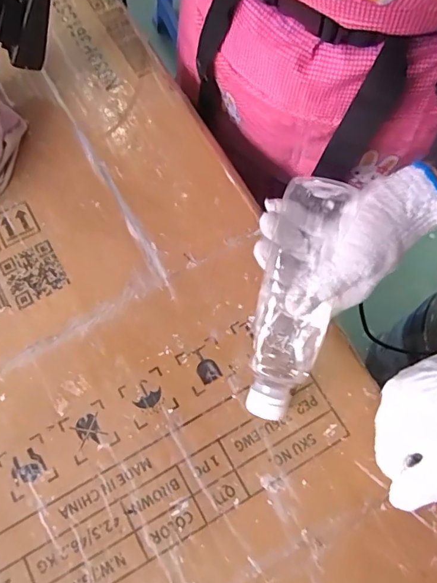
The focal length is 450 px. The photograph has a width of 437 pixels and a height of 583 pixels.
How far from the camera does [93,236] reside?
0.426m

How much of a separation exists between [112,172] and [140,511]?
30.8 centimetres

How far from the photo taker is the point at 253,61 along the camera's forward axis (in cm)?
38.7

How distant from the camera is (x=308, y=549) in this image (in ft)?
1.125

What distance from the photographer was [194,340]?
39.5 centimetres

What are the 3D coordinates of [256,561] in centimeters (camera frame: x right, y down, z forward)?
(2.9, 20.5, 33.9)

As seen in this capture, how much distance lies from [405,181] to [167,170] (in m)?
0.226

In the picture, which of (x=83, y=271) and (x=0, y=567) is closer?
(x=0, y=567)

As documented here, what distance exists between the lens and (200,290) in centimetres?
41.1

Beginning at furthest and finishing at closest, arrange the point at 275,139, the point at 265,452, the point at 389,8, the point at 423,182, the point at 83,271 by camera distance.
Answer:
the point at 275,139 → the point at 83,271 → the point at 265,452 → the point at 423,182 → the point at 389,8

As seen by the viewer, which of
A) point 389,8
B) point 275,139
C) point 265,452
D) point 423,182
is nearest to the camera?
point 389,8

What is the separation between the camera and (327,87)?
0.373 metres

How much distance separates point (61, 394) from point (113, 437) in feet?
0.189

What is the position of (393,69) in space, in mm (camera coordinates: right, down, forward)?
(129, -164, 340)

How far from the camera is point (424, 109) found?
392mm

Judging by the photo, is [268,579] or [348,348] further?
[348,348]

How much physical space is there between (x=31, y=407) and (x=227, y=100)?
13.98 inches

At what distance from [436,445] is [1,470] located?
33.0cm

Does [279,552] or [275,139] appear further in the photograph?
[275,139]

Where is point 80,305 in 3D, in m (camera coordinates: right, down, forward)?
(-0.124, 0.013, 0.405)

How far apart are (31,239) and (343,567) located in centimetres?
38.1

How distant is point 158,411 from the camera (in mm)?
376

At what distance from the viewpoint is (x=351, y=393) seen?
1.256ft
